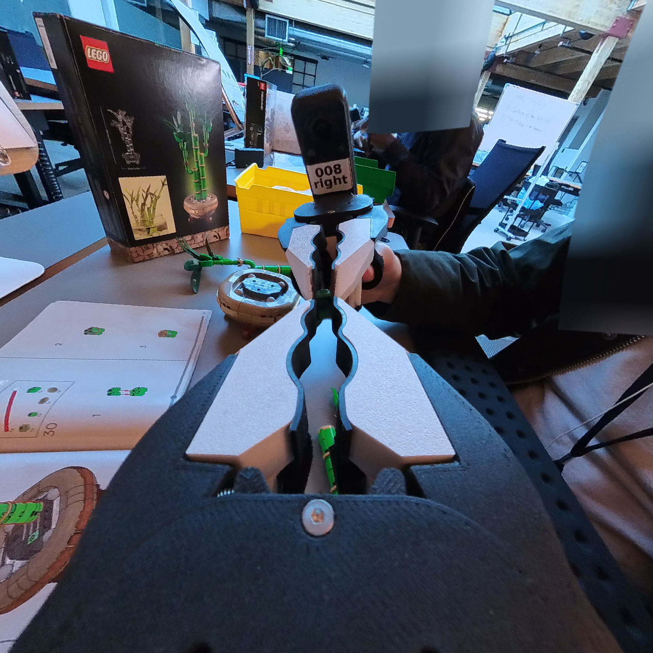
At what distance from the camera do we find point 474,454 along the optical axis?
64 millimetres

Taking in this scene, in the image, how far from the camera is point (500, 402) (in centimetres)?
31.5

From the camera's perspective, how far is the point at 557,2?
3.96 meters

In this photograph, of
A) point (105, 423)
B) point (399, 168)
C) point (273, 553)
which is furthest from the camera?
point (399, 168)

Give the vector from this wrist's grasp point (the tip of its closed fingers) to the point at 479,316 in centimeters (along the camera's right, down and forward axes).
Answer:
(21.8, 0.0, 23.7)

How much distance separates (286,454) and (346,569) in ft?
0.10

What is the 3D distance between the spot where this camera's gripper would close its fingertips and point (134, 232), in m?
0.40

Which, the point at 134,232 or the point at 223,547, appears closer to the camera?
the point at 223,547

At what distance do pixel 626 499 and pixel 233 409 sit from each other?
395 millimetres

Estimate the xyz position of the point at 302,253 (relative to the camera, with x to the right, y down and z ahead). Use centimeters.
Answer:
(-1.6, -5.0, 18.8)

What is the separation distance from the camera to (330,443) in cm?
23.8

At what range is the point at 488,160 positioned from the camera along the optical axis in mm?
1270

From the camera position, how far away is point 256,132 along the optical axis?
1143 mm

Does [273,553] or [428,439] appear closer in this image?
[273,553]

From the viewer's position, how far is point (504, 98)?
3013 millimetres

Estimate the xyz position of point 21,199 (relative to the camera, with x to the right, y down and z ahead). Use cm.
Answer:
(-216.3, -90.3, 194.1)

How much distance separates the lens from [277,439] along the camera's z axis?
0.225ft

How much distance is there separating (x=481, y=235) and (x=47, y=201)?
14.383ft

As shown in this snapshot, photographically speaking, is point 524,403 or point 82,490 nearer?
point 82,490

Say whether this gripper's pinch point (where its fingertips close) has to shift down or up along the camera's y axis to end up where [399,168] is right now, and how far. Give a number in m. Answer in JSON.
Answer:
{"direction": "up", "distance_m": 0.555}

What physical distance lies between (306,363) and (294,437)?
4.2cm

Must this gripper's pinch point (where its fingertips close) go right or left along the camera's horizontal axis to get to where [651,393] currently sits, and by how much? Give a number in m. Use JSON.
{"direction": "right", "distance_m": 0.319}

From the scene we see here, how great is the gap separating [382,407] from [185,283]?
1.350 ft

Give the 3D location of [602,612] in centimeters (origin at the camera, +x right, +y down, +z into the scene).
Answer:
(17.7, 18.4, 17.6)

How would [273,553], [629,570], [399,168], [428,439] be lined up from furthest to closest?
[399,168] > [629,570] > [428,439] > [273,553]

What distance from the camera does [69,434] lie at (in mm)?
210

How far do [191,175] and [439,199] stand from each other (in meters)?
0.94
